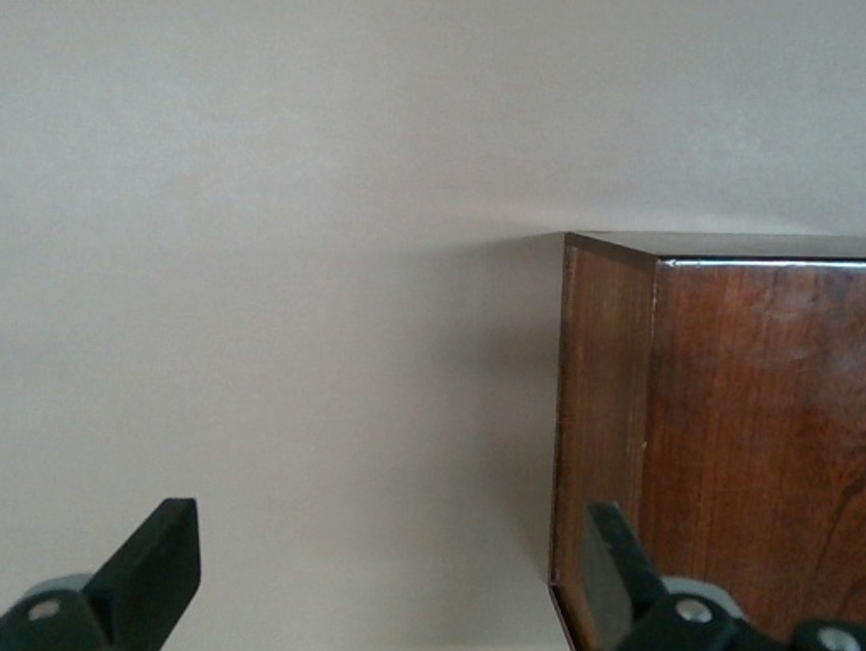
From the jaws, how far left or right is the box at (780,449) (millimeters)? Roughly is fine. Just the number. Count right as positive. 224
Depth to the box at (780,449), please. (Unit: millimeters) Roughly is fine. Just the number. 397
